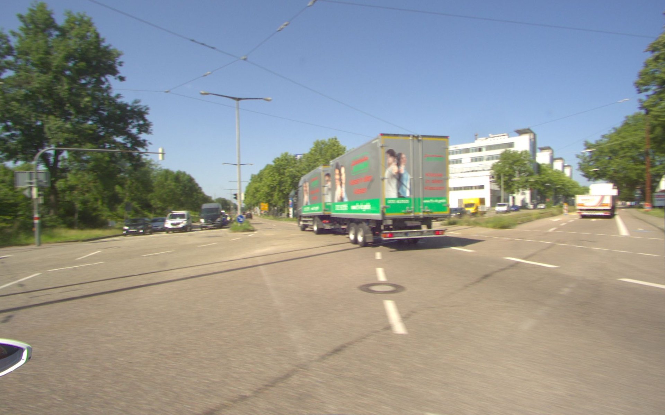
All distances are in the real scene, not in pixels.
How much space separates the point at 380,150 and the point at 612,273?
657 cm

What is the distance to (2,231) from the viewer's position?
66.1ft

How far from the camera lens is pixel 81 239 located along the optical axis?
73.7 ft

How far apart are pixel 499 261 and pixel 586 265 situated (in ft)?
6.33

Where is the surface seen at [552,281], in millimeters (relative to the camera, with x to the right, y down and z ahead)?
(4256, 1262, 6577)

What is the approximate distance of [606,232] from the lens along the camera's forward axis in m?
17.1

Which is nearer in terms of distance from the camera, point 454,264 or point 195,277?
point 195,277

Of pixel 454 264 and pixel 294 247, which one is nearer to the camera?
pixel 454 264

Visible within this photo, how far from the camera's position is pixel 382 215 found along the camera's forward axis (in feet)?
35.7

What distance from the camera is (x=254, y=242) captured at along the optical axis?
16073 millimetres

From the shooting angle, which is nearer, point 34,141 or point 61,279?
point 61,279

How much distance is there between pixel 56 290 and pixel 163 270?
230 cm

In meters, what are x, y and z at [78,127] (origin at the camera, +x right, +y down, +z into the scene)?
(-23.09, -7.58, 30.90)

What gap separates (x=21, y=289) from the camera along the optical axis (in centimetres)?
680

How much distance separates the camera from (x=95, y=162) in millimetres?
36229

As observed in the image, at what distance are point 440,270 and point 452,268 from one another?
17.5 inches

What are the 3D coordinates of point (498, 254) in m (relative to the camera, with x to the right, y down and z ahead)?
(5.04, 1.18, 10.39)

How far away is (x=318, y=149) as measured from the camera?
6983 cm

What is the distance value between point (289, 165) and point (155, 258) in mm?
56147

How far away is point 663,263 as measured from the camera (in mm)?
8576

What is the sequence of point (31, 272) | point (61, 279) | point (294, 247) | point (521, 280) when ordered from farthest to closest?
point (294, 247), point (31, 272), point (61, 279), point (521, 280)

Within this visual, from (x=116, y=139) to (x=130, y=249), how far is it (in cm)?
3074

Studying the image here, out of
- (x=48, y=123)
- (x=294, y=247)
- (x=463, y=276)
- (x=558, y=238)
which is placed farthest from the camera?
(x=48, y=123)
